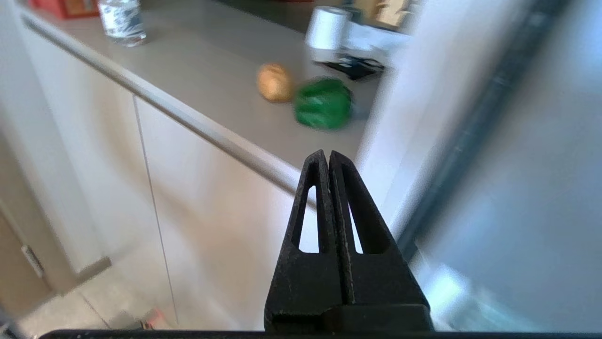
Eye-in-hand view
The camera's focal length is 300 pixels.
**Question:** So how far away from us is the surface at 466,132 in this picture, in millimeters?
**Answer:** 247 millimeters

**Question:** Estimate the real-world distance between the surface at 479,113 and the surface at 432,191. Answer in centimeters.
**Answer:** 8.4 centimeters

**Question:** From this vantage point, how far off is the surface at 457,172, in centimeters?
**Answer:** 26.8 centimeters

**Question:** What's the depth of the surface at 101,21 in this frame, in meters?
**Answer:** 0.703 meters

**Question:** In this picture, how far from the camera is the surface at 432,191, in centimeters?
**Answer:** 28.7 centimeters

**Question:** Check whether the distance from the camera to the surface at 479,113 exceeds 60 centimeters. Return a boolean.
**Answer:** False

